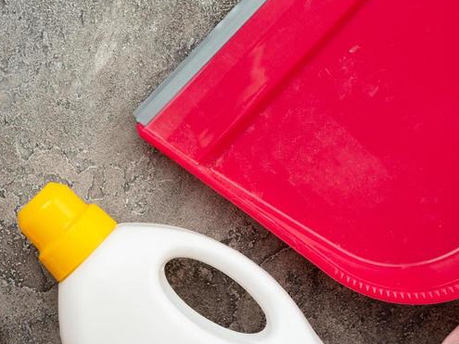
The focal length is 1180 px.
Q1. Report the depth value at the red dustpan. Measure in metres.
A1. About 0.606 meters

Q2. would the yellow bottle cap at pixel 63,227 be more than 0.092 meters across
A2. No

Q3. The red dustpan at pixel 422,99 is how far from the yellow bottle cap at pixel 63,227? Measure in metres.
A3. About 0.195 meters

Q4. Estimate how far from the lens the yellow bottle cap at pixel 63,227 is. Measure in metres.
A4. About 0.561 meters

